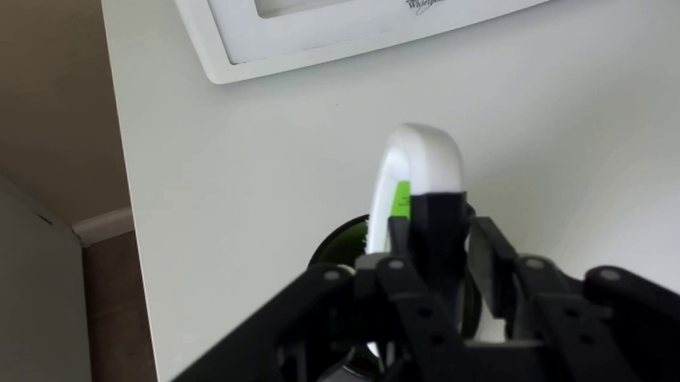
The point at x=277, y=90 lies at roughly 44.8cm from the camera.
The point at x=44, y=328 lies at roughly 97.6cm from the camera.
The point at x=355, y=189 lies at roughly 38.3cm from the camera.
The point at x=58, y=250 lies at roughly 109.7cm from the camera.
The point at x=671, y=154 lies at roughly 37.8cm from the camera.
The point at x=586, y=350 lies at roughly 8.3cm from the camera.
The distance from the camera to the point at x=49, y=264 is 105.3cm.
